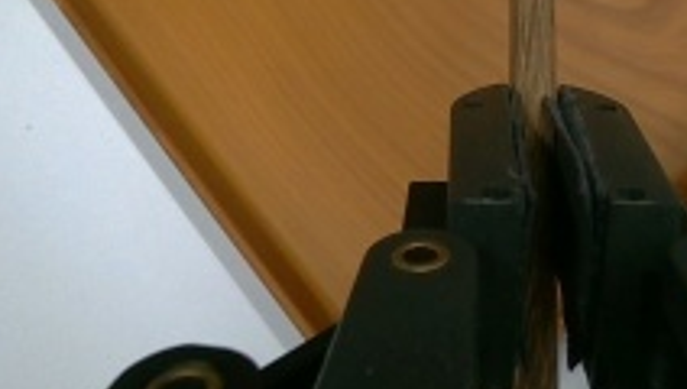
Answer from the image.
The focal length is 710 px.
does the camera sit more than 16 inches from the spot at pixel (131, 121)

no

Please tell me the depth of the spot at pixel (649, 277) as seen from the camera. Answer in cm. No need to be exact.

7 centimeters

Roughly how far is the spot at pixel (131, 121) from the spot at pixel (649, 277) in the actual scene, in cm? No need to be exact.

16 centimeters

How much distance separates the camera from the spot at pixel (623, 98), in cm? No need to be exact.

18 centimeters

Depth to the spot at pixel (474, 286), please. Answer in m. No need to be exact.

0.07 meters

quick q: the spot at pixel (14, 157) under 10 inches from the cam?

yes

